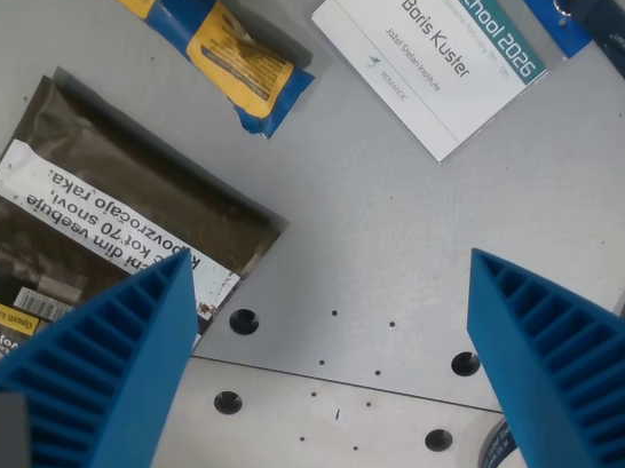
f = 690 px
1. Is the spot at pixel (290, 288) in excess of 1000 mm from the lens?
no
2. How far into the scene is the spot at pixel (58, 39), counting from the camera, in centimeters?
about 35.9 cm
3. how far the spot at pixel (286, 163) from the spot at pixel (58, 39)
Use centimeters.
about 12.9 cm
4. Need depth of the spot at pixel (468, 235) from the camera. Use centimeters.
about 39.4 cm
